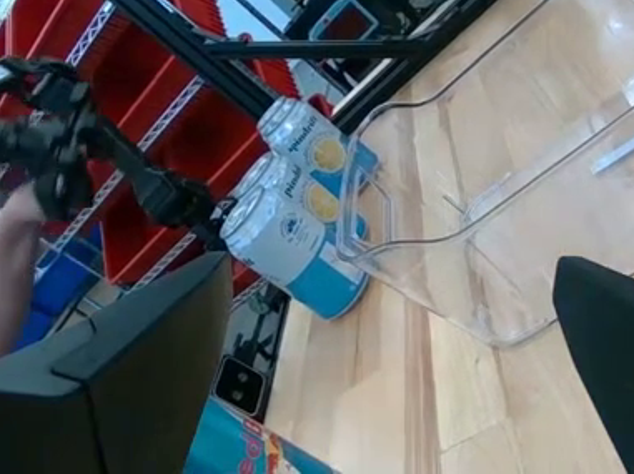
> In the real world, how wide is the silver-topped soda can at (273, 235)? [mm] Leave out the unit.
63
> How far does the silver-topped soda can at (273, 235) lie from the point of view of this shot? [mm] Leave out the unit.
425
